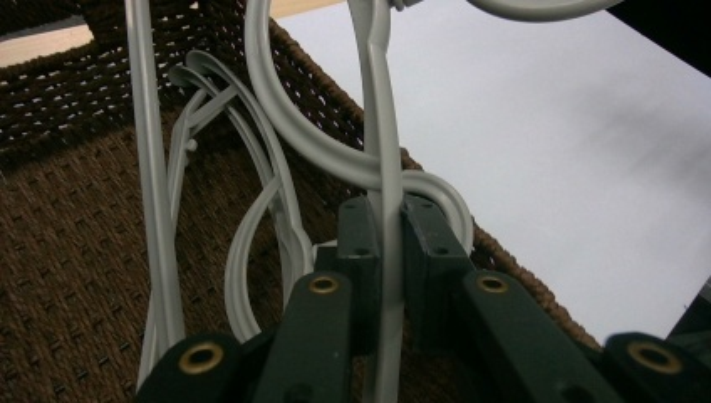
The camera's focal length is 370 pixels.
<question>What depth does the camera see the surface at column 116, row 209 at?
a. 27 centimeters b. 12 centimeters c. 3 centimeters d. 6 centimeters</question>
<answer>a.</answer>
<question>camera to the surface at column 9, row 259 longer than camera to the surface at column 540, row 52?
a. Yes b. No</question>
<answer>b.</answer>
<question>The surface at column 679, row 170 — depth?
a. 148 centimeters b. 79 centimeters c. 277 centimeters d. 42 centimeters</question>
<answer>d.</answer>
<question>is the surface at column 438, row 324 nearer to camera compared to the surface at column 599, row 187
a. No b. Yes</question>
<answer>b.</answer>
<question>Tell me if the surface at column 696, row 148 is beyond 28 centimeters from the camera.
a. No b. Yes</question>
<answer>b.</answer>
